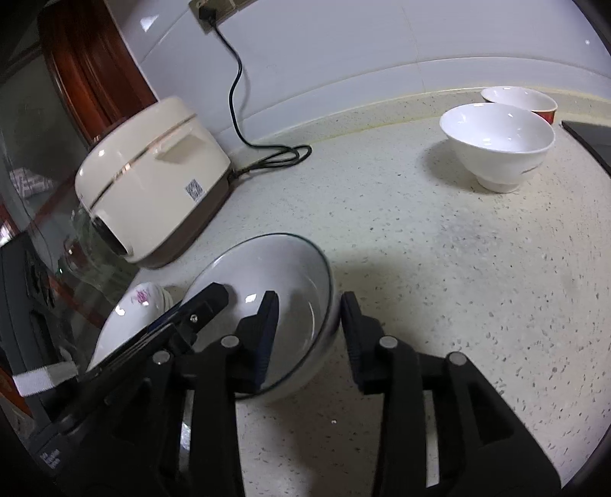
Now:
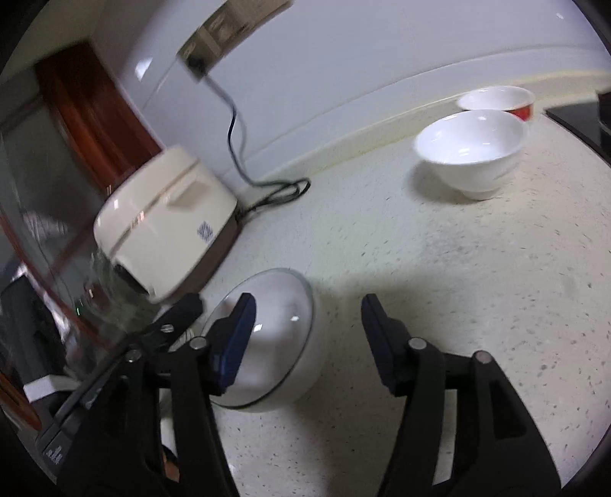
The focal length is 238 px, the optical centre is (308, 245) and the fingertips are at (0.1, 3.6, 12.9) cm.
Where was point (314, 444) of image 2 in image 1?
[311, 440]
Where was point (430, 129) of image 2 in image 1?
[455, 112]
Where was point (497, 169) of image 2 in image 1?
[523, 164]
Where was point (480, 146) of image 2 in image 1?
[502, 140]
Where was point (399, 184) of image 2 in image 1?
[411, 163]
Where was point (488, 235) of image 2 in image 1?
[505, 228]
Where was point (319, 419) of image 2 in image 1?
[318, 412]
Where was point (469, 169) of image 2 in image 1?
[496, 158]
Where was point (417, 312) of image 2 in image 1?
[432, 299]
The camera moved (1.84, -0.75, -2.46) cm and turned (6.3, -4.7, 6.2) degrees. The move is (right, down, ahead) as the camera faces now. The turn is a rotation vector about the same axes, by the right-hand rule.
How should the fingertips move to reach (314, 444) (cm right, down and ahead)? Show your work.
Same point in image 1: (311, 440)
Lens distortion: too large to triangulate
Depth by eye ≈ 11.3 cm
Right of the camera ≈ 0.4 cm
Down from the camera ≈ 12.8 cm
From the fingertips = (right, down, depth) - fingertips = (0.4, 12.8, 11.3) - (0.1, 3.6, 12.9) = (0.3, 9.2, -1.6) cm
Is that point where the fingertips would close? no
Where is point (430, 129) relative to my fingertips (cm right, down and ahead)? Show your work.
Same point in image 1: (455, 112)
Lens distortion: too large to triangulate
Depth by eye ≈ 21.1 cm
Right of the camera ≈ 13.3 cm
Down from the camera ≈ -12.5 cm
From the fingertips = (right, down, depth) - fingertips = (13.3, -12.5, 21.1) - (0.1, 3.6, 12.9) = (13.2, -16.1, 8.2) cm
Is that point where the fingertips would close? no
